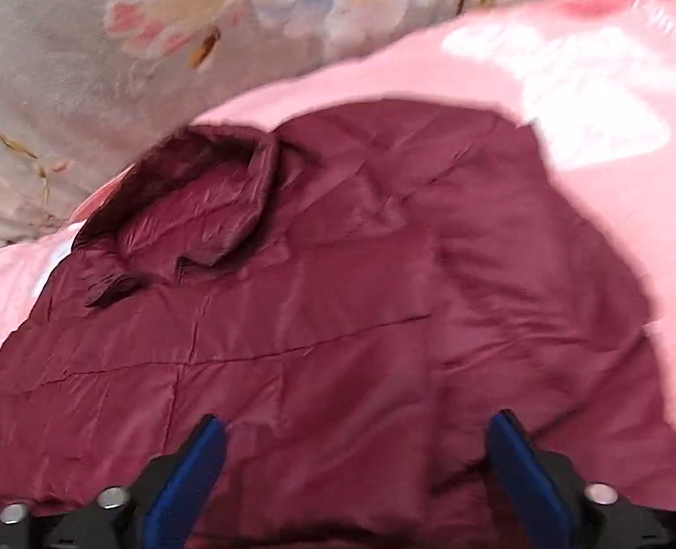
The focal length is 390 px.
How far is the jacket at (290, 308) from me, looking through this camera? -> approx. 193 mm
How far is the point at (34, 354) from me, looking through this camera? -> approx. 300 mm
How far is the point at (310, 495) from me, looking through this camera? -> approx. 124 mm
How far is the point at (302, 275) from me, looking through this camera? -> approx. 201 mm
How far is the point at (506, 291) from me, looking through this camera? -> approx. 146 mm
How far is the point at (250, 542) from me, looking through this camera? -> approx. 121 mm
